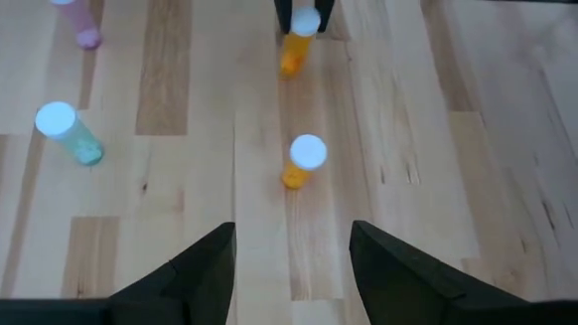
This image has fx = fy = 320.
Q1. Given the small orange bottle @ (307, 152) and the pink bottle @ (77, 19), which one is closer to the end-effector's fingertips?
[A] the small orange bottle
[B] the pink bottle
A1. [A]

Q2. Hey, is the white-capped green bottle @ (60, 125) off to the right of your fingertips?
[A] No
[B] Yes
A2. [A]

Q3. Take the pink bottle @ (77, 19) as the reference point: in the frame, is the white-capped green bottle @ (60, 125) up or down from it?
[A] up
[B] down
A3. [B]

